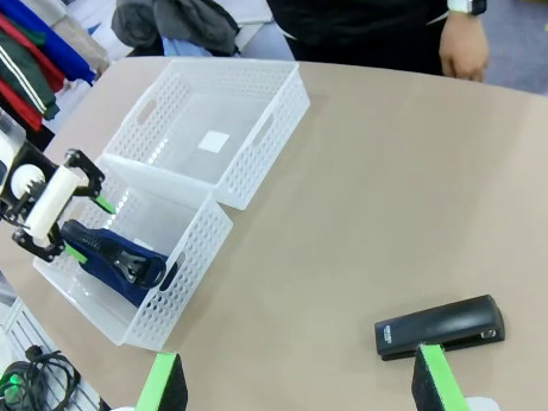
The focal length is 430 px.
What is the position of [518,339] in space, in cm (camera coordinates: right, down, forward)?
(22.4, 12.0, 33.7)

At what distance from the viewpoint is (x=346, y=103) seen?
1.938 ft

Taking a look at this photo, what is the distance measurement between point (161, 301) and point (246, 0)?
2.95 metres

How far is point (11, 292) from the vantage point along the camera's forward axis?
6.922 ft

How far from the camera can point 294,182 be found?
1.827 ft

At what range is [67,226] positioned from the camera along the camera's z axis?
0.58 meters

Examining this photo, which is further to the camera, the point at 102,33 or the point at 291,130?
the point at 102,33

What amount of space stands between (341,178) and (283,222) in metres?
0.09

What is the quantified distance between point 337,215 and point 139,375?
1.058 feet

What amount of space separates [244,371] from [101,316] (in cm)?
21.9

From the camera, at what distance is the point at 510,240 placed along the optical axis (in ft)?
1.28

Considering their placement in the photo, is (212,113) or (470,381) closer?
(470,381)

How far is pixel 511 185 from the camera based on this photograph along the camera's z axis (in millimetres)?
417

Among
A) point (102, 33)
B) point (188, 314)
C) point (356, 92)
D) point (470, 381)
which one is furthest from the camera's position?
point (102, 33)

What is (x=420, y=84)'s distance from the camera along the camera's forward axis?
548 millimetres

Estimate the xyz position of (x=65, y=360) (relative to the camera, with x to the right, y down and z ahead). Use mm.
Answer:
(-419, 301, 753)

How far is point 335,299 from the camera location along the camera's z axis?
445 mm

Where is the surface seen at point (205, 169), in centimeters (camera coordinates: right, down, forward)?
(-10.4, -5.5, 64.8)

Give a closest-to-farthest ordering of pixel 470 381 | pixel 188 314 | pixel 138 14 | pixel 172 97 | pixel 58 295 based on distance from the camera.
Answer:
pixel 470 381, pixel 188 314, pixel 58 295, pixel 172 97, pixel 138 14

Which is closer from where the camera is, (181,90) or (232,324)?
(232,324)

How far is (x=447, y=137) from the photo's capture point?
48.7 centimetres

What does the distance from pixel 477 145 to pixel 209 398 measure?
42.3 centimetres

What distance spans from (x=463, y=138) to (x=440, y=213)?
0.10 meters
